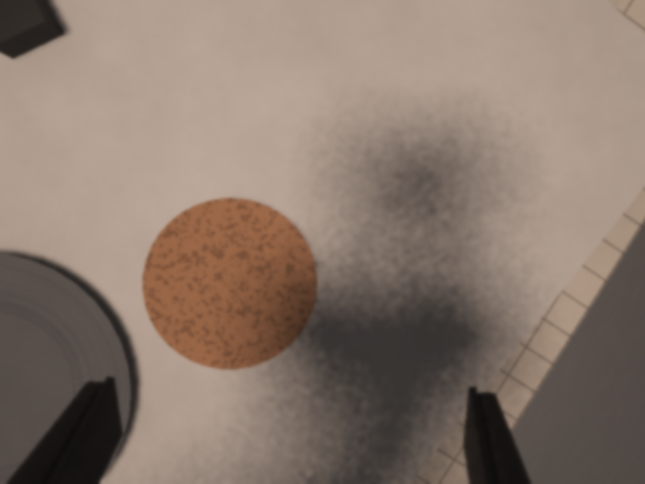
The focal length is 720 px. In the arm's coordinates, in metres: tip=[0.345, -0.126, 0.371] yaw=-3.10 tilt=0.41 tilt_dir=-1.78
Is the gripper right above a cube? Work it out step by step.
Cube: pixel (12, 14)
Spot straight below the gripper: (294, 248)
Offset right in the picture ≈ -0.139 m
Offset up in the picture ≈ 0.114 m
Picture right, in the arm's axes = (cos(yaw), sin(yaw)) = (cos(-3.10), sin(-3.10)) = (-0.999, -0.042)
Picture up, in the arm's axes = (-sin(yaw), cos(yaw)) = (0.042, -0.999)
Move = offset right × picture right + offset up × picture up = -0.139 × (-0.999, -0.042) + 0.114 × (0.042, -0.999) = (0.144, -0.108) m
Goal = tip + move = (0.345, -0.126) + (0.144, -0.108) = (0.489, -0.234) m
Distance to move = √(0.144² + (-0.108)²) = 0.180 m
Lined up (within 0.02 m)? 0.180 ≥ 0.02, so no
